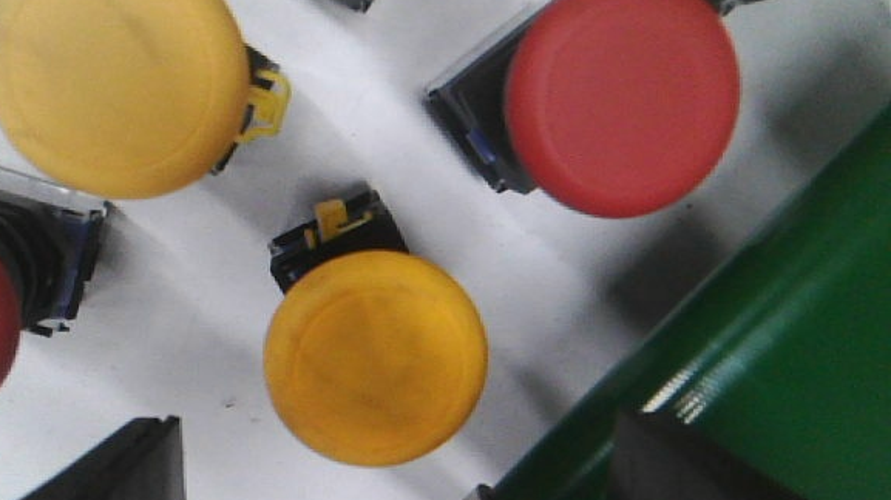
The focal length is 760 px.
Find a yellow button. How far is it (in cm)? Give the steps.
Location: (374, 360)
Endpoints: (264, 358), (487, 358)
Apparent size = 487 − 264 = 223 px
Physical size ≈ 3.8 cm
Distance from the camera = focal length × physical size ÷ apparent size = 760 × 3.8 ÷ 223 = 13.0 cm
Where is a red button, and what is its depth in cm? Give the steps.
Location: (624, 74)
Endpoints: (516, 149), (730, 42)
Apparent size = √((730 − 516)² + (149 − 42)²) = 239 px
Physical size ≈ 3.8 cm
Distance from the camera = focal length × physical size ÷ apparent size = 760 × 3.8 ÷ 239 = 12.1 cm
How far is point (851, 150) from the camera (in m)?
0.145
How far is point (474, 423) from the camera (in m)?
0.214
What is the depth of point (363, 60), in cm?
18.7
